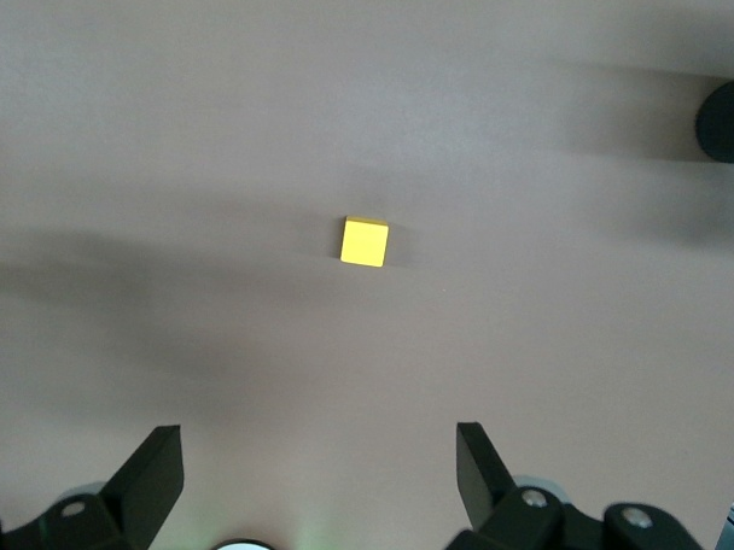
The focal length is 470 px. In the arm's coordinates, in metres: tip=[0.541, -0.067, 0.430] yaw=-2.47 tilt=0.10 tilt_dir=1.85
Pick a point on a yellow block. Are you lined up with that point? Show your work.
Yellow block: pixel (365, 239)
Where the gripper would land: (350, 245)
Error right in the image ~ 0.016 m
Error up in the image ~ 0.006 m
Image right, in the arm's axes = (cos(yaw), sin(yaw)) = (cos(-2.47), sin(-2.47)) = (-0.783, -0.622)
Image up, in the arm's axes = (-sin(yaw), cos(yaw)) = (0.622, -0.783)
Move = error right * image right + error up * image up = 0.016 * (-0.783, -0.622) + 0.006 * (0.622, -0.783) = (-0.009, -0.015) m
New position = tip + move = (0.541, -0.067) + (-0.009, -0.015) = (0.532, -0.082) m
Length of the move = sqrt((-0.009)**2 + (-0.015)**2) = 0.017 m
Lined up (within 0.02 m)? 0.017 < 0.02, so yes
